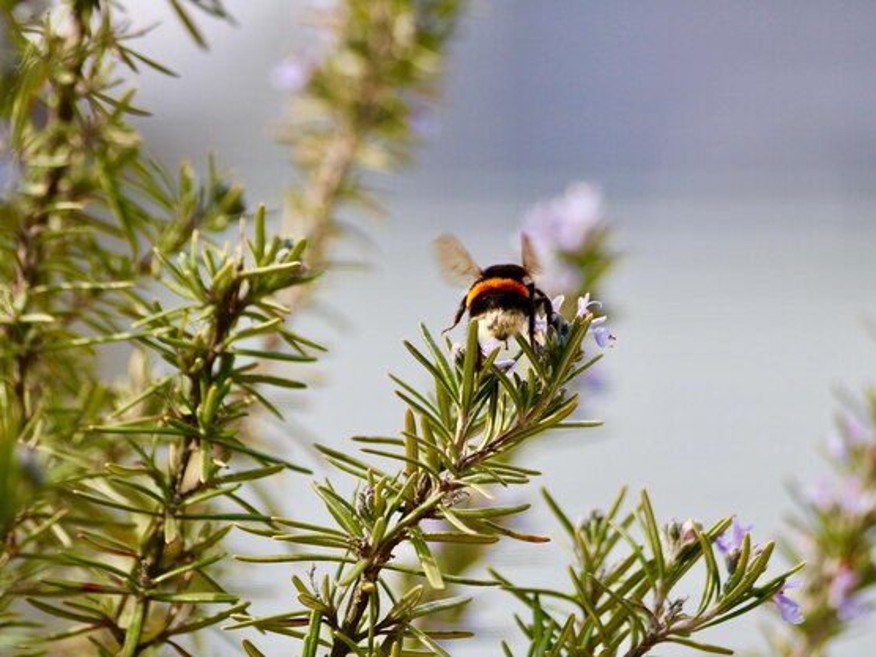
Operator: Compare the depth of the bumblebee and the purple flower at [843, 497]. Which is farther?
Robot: The purple flower
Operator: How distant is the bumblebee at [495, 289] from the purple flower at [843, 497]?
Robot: Roughly 135mm
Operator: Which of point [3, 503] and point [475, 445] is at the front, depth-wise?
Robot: Point [3, 503]
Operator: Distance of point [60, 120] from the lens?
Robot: Roughly 335mm
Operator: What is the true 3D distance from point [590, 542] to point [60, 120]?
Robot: Roughly 122mm
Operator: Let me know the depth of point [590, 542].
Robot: Roughly 321mm
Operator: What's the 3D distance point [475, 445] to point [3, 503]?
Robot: Roughly 90mm
